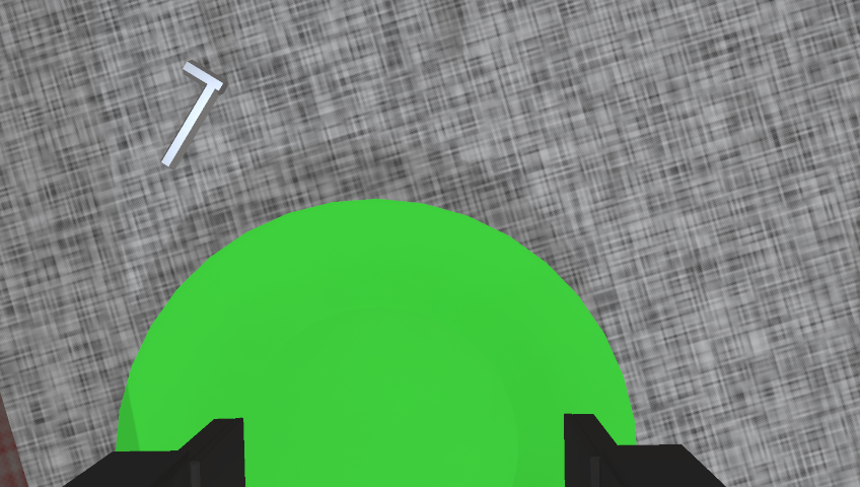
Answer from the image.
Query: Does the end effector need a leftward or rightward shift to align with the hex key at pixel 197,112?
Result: left
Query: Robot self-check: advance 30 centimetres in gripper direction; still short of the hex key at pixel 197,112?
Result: no
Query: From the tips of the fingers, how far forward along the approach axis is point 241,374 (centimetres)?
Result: approximately 10.9 centimetres
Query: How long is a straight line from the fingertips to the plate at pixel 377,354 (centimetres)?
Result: approximately 11.3 centimetres
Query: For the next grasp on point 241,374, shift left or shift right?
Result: left
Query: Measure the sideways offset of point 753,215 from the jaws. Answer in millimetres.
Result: 127 millimetres to the right
